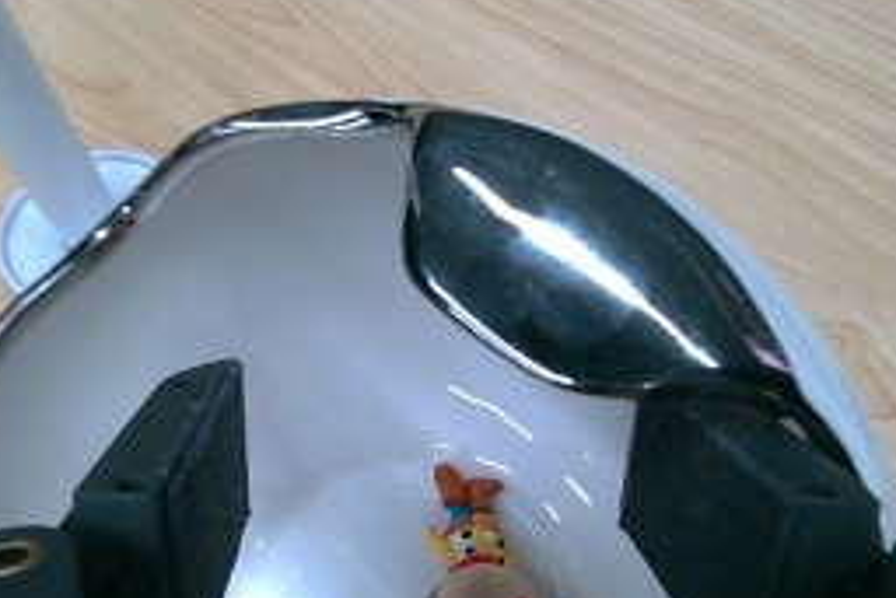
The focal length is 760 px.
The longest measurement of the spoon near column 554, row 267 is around 4 centimetres.
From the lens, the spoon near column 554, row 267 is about 8 centimetres away.
